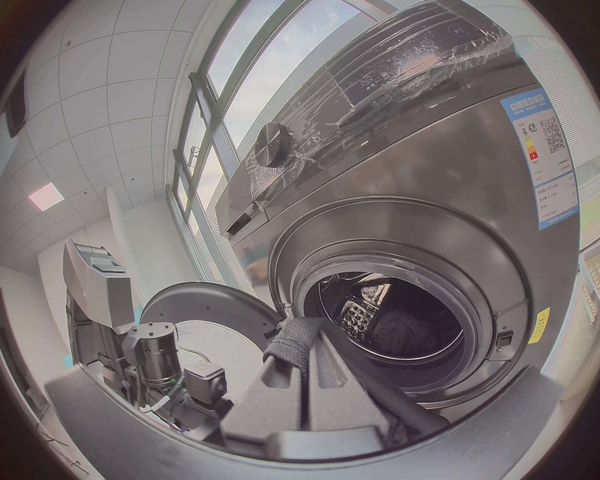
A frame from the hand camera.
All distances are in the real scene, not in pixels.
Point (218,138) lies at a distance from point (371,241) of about one hundred seventy centimetres.
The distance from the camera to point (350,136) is thirteen centimetres.
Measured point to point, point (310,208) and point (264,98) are one hundred twenty-six centimetres apart.
